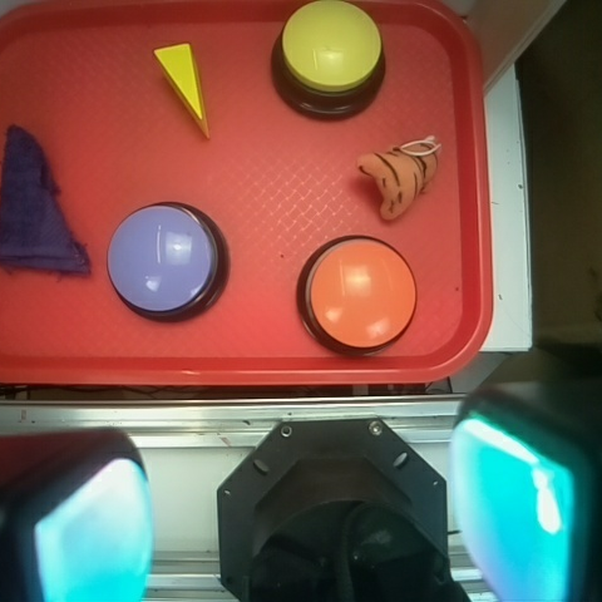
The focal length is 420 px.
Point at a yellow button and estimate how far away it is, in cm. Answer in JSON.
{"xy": [331, 38], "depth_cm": 27.6}
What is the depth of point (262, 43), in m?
0.31
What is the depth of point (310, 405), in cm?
28.4
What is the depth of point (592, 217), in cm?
26.6
